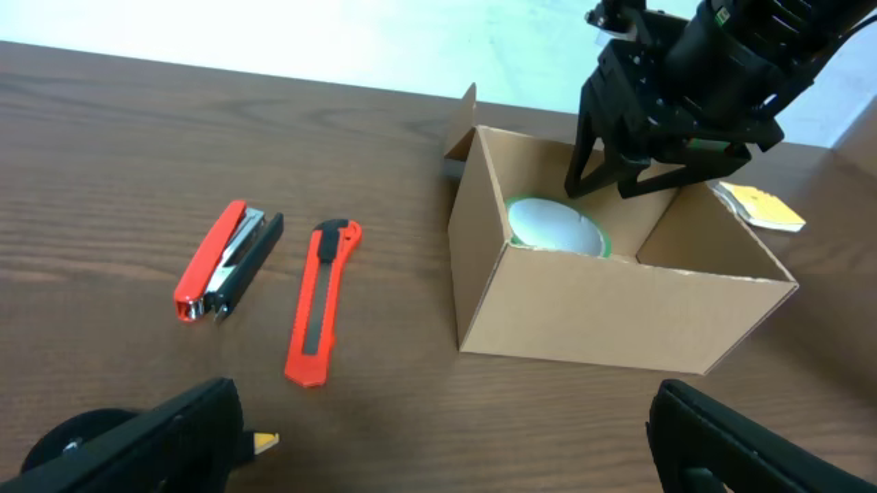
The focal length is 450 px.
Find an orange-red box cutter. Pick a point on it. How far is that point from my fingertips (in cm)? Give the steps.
Where the fingertips would meet: at (438, 404), depth ~ 9.5 cm
Orange-red box cutter: at (336, 237), depth ~ 33.8 cm
Ahead = object depth - fingertip depth = 33.8 - 9.5 = 24.3 cm
Right of the fingertips ~ -8.0 cm
Down from the fingertips ~ -4.1 cm
Distance = sqrt(ahead**2 + right**2 + down**2) = sqrt(24.3**2 + (-8.0)**2 + (-4.1)**2) = 25.9 cm
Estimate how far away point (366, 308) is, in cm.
30.4
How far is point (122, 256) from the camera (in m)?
0.289
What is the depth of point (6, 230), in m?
0.283
